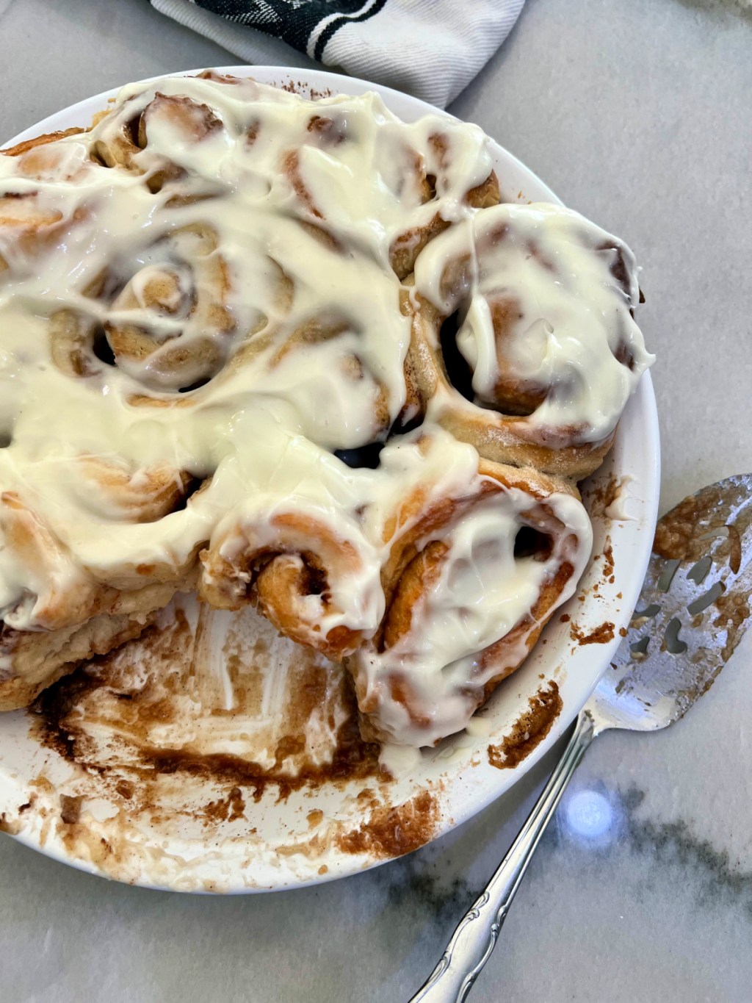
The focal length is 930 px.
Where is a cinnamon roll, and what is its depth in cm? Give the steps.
Location: (464, 595)
Edge pixels: (383, 739), (537, 472)
Size in pixels = √((537 - 383)² + (739 - 472)²) = 308 px
Real size ≈ 10.0 cm
Depth = focal length · real size / size in pixels = 930 · 10.0 / 308 = 30.2 cm
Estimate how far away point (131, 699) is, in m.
0.35
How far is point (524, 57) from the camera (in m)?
0.43
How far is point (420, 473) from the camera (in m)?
0.29
